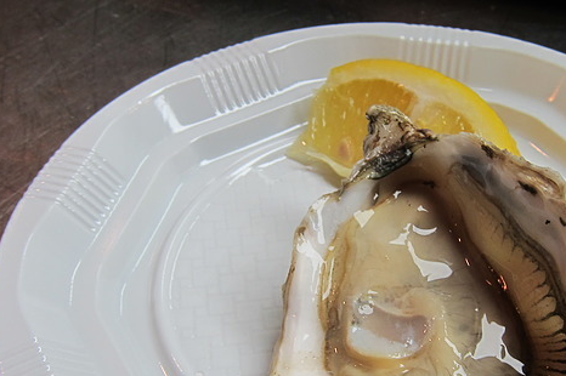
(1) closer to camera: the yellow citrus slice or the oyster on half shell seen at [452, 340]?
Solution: The oyster on half shell.
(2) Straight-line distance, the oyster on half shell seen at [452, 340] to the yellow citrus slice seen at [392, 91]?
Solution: Roughly 3.1 in.
